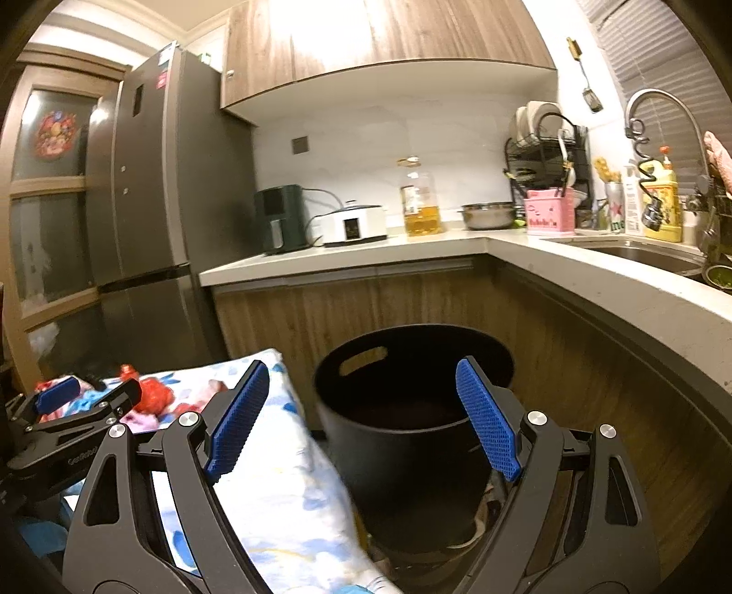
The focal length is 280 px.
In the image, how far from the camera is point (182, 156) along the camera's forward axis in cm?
76.7

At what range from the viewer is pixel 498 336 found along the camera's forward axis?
0.760m

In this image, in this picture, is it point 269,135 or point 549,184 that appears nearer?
point 549,184

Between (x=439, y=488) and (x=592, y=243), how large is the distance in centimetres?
72.8

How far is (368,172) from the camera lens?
1264 millimetres

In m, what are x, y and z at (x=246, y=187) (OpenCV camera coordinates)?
(-0.579, -0.516, 1.239)

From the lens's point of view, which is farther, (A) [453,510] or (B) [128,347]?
(B) [128,347]

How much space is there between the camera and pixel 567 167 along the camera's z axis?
1.679ft

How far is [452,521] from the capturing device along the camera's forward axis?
9.48 inches

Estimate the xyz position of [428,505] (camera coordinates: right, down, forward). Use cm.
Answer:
(6.7, 21.9, 21.5)

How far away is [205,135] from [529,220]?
1.228 meters

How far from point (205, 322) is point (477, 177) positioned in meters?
1.349

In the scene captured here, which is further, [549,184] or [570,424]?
[549,184]

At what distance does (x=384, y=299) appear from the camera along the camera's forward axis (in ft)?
2.745

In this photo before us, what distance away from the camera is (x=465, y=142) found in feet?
3.820

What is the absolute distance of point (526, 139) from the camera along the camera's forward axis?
87.2cm

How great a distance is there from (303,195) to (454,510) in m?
1.374

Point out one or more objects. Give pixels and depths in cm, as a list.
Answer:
- L-shaped counter (594,283): 24.7 cm
- black bin (411,411): 38.1 cm
